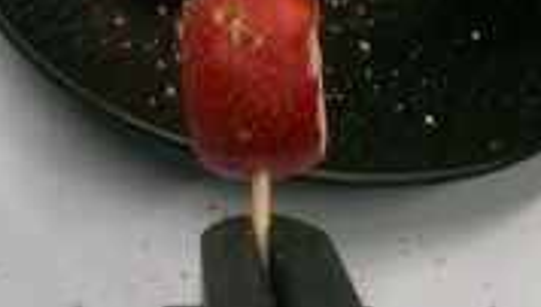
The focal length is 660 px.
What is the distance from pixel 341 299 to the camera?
0.082 m

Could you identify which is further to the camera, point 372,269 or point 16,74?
point 16,74

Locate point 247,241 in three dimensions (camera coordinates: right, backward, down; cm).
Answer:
(-0.4, -9.8, 1.3)

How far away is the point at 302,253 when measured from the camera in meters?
0.093

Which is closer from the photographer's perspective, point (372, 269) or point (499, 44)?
point (372, 269)

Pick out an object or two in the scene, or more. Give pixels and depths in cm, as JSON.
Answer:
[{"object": "thin wooden skewer", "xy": [262, 205], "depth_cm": 9.9}]

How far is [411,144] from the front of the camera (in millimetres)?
179

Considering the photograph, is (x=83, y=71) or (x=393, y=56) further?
(x=393, y=56)

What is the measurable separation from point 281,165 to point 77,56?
9.8 centimetres

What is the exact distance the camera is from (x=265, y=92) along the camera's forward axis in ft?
0.301

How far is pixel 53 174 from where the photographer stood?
17.1cm

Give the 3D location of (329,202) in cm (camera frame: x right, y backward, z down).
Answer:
(1.6, -18.4, 1.4)

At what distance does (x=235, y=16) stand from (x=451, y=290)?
10.9 centimetres

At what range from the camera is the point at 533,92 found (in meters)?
0.204

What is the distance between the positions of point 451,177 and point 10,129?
11.7 centimetres

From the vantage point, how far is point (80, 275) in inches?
5.98

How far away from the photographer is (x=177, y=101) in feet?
0.570
